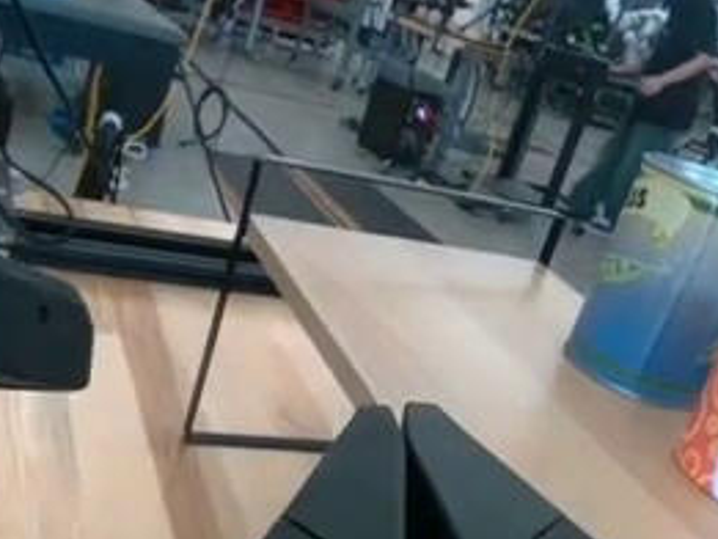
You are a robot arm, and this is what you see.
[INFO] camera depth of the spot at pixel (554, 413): 36.9 centimetres
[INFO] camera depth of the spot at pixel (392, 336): 39.5 centimetres
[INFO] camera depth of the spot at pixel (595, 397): 39.9 centimetres
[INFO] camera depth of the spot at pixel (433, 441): 9.3 centimetres
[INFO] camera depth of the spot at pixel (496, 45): 433.0 centimetres
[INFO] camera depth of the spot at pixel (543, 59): 416.9 centimetres
